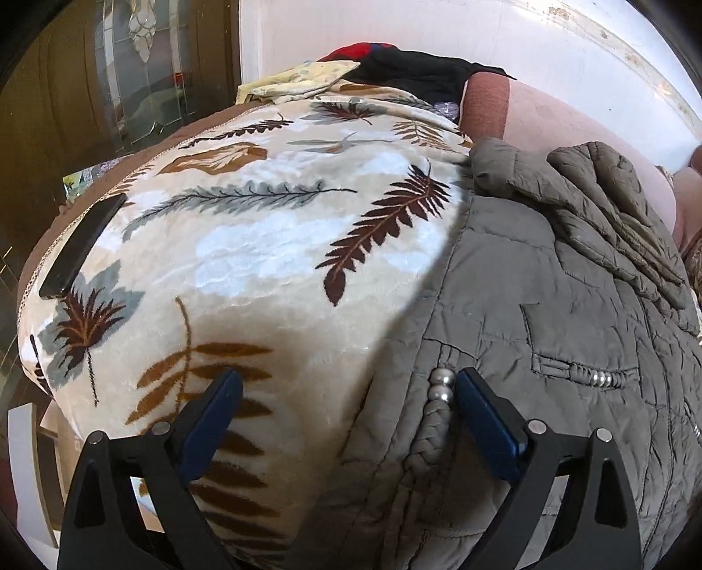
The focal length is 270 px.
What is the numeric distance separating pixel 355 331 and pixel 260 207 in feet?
0.516

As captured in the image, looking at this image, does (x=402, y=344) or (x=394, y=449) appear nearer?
(x=394, y=449)

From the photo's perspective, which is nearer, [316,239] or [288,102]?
[316,239]

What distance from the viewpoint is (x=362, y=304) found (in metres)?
0.168

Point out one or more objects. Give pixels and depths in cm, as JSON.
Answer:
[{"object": "jacket", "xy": [548, 307], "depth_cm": 14.8}, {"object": "blanket", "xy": [263, 246], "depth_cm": 19.8}]

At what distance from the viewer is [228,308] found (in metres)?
0.158

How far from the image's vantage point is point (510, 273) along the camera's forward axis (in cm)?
16.0

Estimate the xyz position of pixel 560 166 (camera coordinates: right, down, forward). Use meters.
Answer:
(0.296, -0.179, 0.260)

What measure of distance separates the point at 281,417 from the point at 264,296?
78mm

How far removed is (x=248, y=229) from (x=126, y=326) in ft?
0.418

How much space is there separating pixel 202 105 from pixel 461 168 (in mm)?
955

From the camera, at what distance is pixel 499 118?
44.4cm

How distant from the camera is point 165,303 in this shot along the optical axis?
6.16 inches

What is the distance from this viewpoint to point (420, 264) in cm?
19.0

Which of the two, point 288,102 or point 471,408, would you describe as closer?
point 471,408

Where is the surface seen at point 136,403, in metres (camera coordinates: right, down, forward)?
(-0.128, 0.066, 0.114)

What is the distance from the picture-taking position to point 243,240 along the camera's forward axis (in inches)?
7.92

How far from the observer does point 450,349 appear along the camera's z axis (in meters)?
0.121
